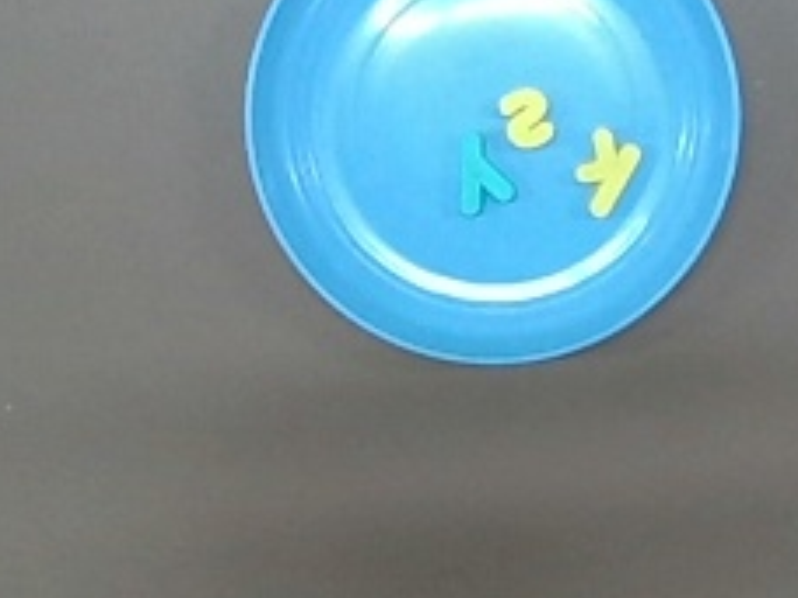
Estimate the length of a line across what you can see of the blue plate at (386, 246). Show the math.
True size ≈ 20.0 cm
Edges: (243, 118), (743, 118)
Size in the image = 743 - 243 = 500 px
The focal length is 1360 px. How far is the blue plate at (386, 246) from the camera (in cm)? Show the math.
Depth = focal length · true size / size in the image = 1360 · 20.0 / 500 = 54.4 cm
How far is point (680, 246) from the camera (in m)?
0.549
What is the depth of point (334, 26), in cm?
55.0
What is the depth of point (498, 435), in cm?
58.0
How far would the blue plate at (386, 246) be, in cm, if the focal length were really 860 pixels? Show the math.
Depth = focal length · true size / size in the image = 860 · 20.0 / 500 = 34.4 cm
